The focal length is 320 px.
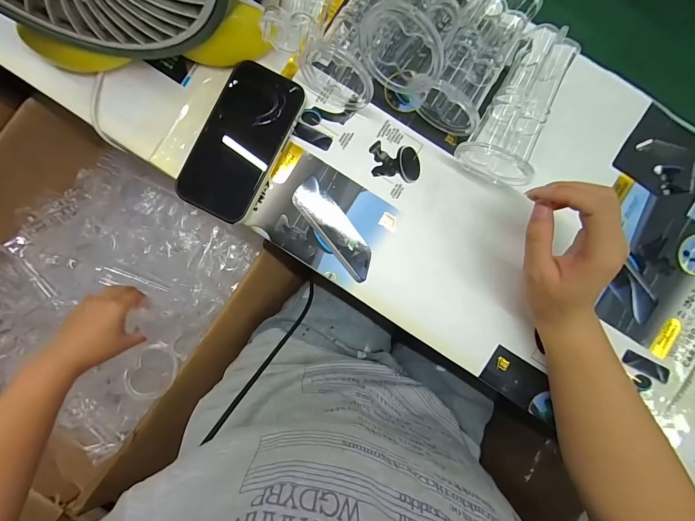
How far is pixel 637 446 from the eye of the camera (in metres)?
0.27

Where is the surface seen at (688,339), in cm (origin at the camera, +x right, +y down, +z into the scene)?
(35.2, 8.1, 33.3)

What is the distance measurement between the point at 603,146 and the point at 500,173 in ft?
0.43

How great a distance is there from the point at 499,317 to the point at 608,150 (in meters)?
0.21

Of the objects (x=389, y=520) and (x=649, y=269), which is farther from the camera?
(x=649, y=269)

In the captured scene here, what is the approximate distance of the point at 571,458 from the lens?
304mm

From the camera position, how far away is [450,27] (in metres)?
0.29

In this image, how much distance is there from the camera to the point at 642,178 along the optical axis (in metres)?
0.34

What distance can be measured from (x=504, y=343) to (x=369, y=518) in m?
0.21

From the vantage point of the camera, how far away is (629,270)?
0.34 metres

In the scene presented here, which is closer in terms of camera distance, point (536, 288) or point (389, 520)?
point (389, 520)

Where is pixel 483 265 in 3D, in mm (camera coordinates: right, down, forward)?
(137, 5, 326)

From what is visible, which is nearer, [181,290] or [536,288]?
[536,288]

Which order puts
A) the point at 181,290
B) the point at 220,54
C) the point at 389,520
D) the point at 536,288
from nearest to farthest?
the point at 389,520 < the point at 536,288 < the point at 220,54 < the point at 181,290

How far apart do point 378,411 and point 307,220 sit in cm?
21.9

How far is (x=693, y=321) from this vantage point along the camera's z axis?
333 mm

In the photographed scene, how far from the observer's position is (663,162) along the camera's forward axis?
336 millimetres

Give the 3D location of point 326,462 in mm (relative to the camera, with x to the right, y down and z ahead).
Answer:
(-15, 144, 229)

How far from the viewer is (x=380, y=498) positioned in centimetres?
22.1

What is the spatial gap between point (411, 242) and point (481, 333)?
0.12m

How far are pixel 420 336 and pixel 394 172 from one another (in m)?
0.17

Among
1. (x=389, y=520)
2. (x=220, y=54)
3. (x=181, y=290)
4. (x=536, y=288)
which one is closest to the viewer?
(x=389, y=520)

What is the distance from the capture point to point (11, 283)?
1.749ft
